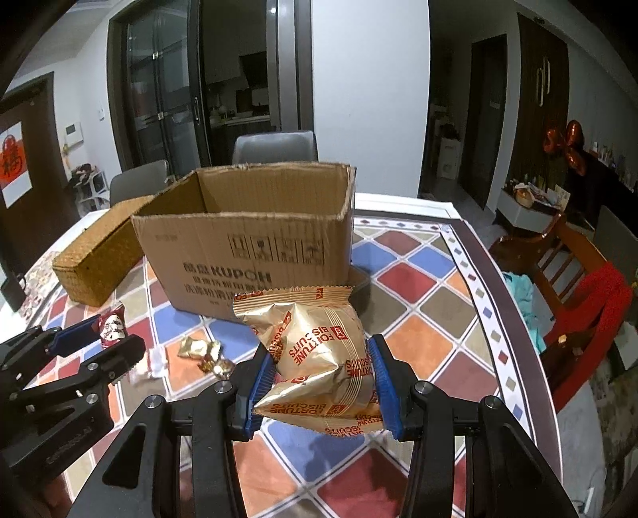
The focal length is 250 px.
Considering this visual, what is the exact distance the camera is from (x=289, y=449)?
17.7 cm

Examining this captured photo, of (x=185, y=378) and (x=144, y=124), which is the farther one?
(x=144, y=124)

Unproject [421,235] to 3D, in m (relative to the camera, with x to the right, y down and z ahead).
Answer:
(0.188, -0.074, 0.440)

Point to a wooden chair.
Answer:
[578,279]

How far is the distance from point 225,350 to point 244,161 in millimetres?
935

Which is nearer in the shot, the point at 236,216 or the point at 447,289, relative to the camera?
the point at 236,216

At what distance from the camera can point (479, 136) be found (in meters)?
2.215

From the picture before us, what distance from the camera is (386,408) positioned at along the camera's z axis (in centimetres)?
7.6

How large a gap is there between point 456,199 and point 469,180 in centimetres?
52.5

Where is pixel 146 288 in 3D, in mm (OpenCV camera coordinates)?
(-297, 23, 338)

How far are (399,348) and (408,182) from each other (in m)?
1.249

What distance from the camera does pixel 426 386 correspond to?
2.88 inches

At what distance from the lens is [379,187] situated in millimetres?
1322

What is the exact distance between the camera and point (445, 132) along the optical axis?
2.721 meters

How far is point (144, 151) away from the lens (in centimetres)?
136.7

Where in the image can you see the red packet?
(112, 327)

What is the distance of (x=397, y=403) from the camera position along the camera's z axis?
7.0 cm

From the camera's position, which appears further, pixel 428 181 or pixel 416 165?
pixel 428 181

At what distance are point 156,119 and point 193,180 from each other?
65.24 inches
